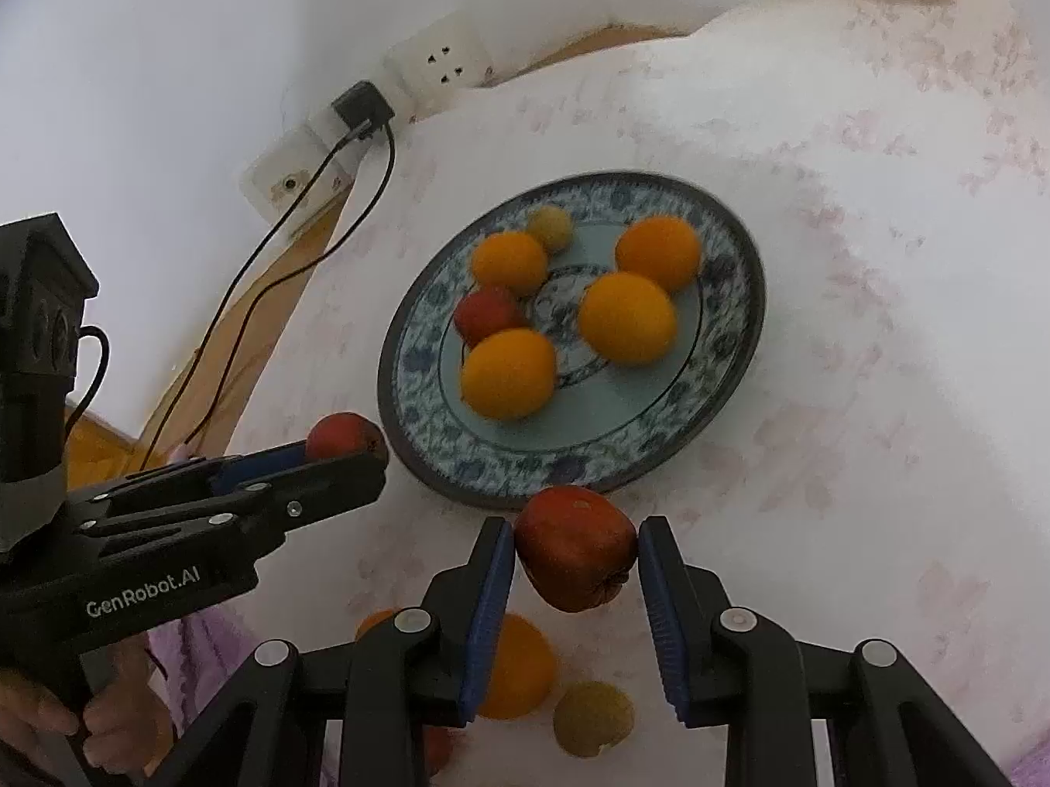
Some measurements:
[INFO] closer: the orange fruit at (661,250) or the yellowish fruit at (549,225): the orange fruit
[INFO] the yellow fruit at (510,368) aperture needed: 3.7 cm
